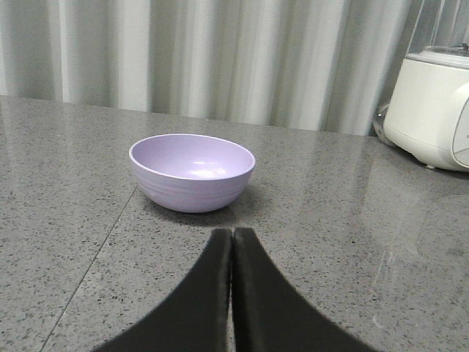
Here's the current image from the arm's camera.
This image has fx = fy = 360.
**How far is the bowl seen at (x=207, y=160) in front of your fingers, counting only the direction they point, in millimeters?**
321

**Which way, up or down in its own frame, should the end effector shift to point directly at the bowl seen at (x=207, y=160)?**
down

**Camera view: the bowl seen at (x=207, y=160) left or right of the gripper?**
left

